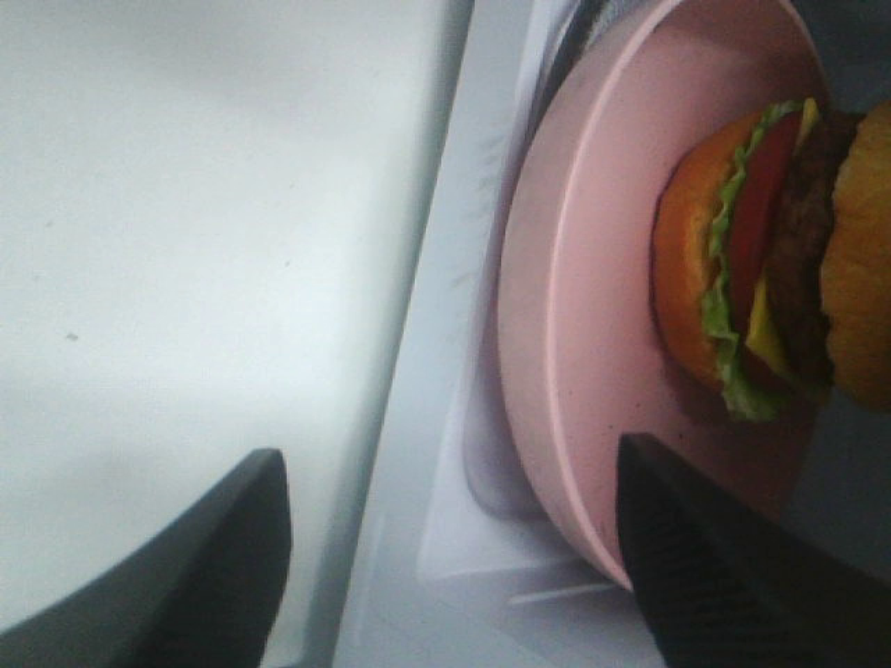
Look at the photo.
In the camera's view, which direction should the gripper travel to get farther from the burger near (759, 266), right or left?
Left.

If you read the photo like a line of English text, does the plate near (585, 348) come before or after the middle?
After.

